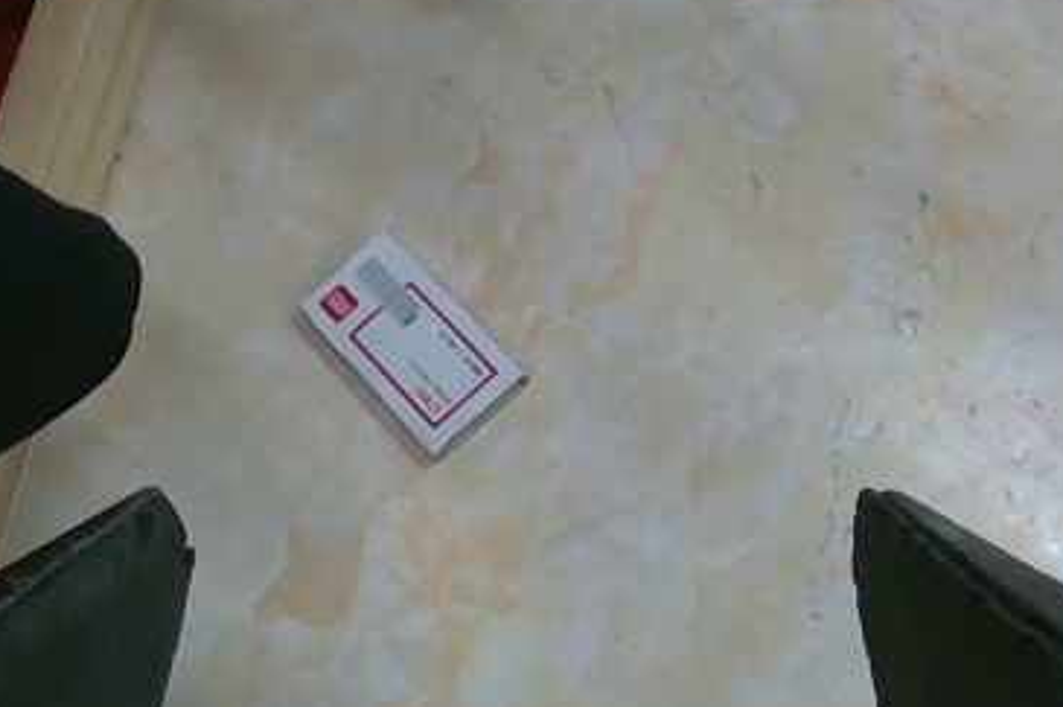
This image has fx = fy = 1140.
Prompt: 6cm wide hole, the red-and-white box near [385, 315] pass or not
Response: Yes.

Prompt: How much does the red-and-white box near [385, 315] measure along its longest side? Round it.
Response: I'd put the red-and-white box near [385, 315] at 7cm.

